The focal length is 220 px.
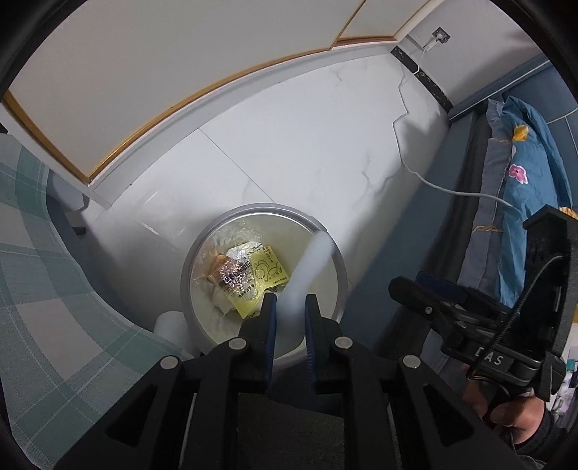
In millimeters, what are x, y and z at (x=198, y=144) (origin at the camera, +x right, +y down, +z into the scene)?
(-215, -247, 464)

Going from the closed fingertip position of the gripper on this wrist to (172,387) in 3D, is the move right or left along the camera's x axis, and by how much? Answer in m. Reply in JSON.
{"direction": "left", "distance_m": 0.036}

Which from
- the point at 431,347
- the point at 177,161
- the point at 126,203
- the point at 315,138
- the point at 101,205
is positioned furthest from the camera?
the point at 315,138

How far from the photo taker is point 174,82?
0.270m

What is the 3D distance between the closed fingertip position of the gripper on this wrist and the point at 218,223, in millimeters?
149

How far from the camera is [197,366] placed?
0.226ft

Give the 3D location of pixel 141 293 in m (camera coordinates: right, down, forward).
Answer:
(-0.312, 0.098, 0.395)

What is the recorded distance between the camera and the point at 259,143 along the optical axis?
0.511 m

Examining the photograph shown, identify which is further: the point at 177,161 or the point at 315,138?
the point at 315,138

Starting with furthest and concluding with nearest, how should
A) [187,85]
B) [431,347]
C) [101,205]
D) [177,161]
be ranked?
[177,161] > [101,205] > [187,85] > [431,347]

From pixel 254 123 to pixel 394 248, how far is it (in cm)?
47.2

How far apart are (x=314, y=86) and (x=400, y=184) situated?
0.430 metres

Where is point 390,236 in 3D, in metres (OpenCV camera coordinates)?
(0.275, -0.030, 0.551)

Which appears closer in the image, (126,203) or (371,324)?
(371,324)

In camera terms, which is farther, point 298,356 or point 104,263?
point 104,263

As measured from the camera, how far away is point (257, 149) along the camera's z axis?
1.666ft

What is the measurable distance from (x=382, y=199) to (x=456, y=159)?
0.302 metres

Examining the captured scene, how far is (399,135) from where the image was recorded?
67.8 cm

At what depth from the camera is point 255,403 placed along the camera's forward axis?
9.98 inches

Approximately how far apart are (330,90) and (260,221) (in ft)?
2.021

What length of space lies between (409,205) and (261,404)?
62.4 cm

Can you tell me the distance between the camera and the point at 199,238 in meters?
0.235

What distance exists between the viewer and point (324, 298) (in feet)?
0.976

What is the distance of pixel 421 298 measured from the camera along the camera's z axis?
128mm

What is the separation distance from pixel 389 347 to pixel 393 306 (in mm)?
82

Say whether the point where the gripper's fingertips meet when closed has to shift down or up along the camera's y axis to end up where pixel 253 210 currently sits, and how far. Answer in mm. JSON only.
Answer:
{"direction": "up", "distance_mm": 78}

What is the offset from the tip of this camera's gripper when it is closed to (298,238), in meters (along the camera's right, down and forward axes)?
(0.017, -0.047, 0.194)
